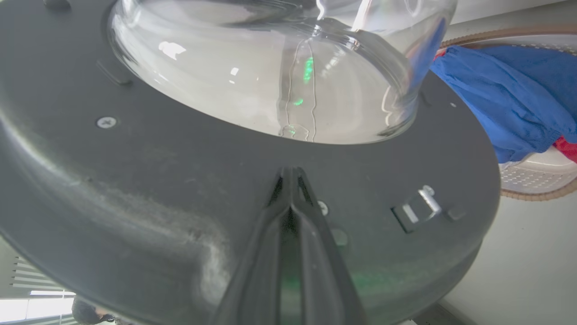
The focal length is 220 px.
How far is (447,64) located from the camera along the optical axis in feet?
1.265

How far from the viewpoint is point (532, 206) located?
0.409 m

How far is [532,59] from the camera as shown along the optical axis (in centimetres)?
32.9

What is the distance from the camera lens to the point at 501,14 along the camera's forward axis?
37.2cm

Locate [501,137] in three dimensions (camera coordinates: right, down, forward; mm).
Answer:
(376, -40, 375)

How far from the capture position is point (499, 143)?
1.252ft

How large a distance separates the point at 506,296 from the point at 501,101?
16.55 inches

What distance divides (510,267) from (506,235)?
68mm

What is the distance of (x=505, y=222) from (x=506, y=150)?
0.592 feet

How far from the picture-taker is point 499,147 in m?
0.387

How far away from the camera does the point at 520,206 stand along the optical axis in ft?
1.403

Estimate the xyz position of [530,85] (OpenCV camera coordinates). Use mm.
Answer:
(376, -116, 323)

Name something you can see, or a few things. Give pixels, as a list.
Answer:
- small metal latch (417, 207)
- bulging clear glass bowl (271, 68)

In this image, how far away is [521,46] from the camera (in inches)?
13.26

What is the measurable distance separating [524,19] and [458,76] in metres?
0.150
